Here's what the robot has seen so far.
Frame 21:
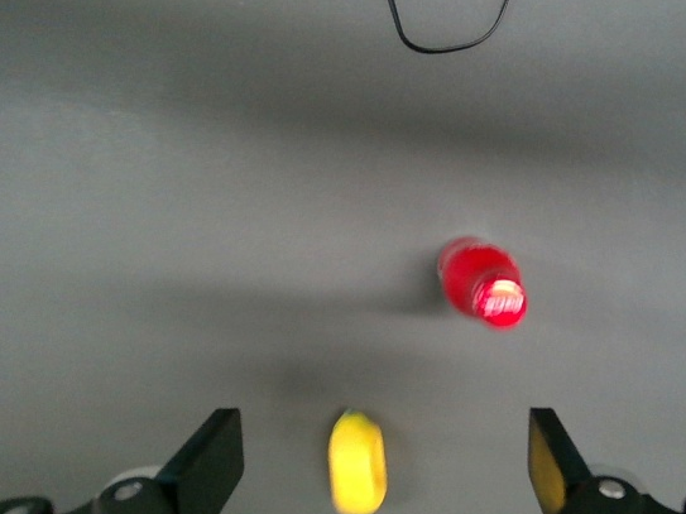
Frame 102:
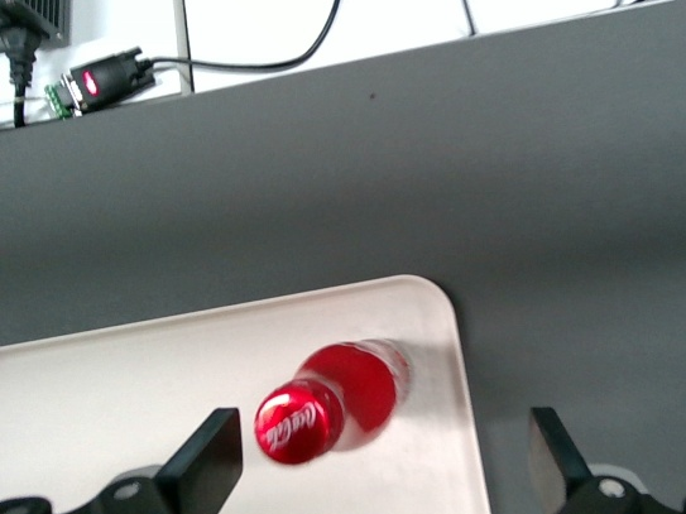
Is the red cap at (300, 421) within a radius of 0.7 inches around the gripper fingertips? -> no
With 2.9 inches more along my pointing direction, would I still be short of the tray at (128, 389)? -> yes
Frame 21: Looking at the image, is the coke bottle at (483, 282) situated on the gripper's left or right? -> The coke bottle at (483, 282)? right.
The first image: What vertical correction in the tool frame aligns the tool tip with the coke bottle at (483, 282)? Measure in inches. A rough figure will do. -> A correction of 1 inch up.
